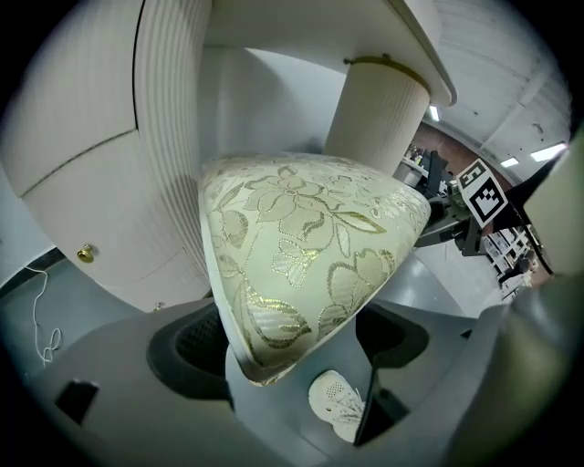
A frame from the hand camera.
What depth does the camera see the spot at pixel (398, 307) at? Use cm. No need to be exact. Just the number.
8
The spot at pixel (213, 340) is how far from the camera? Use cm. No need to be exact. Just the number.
7
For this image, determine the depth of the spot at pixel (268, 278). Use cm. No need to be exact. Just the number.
8
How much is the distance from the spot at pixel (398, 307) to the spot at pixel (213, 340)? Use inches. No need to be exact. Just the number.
5
